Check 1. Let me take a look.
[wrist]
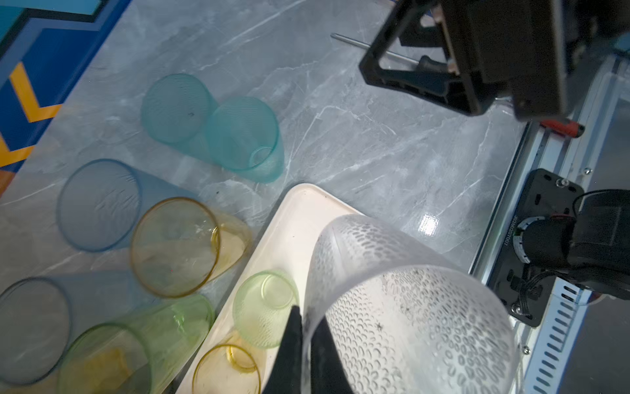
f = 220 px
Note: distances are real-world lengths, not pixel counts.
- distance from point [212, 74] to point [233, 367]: 0.428 metres
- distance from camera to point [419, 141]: 0.344 metres
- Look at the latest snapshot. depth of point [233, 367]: 0.304 metres
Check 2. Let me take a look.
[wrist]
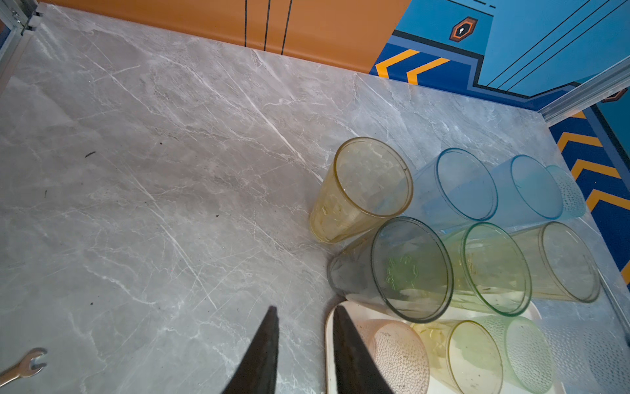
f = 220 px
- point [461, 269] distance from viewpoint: 0.210 metres
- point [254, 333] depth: 0.264 metres
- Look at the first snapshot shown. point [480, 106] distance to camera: 0.099 metres
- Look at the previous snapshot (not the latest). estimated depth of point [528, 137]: 0.338 metres
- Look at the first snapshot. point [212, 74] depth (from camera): 0.381 metres
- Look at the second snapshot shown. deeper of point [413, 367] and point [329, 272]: point [329, 272]
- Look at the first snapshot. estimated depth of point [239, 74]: 0.378 metres
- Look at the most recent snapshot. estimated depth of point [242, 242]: 0.295 metres
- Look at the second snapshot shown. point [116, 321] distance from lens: 0.235 metres
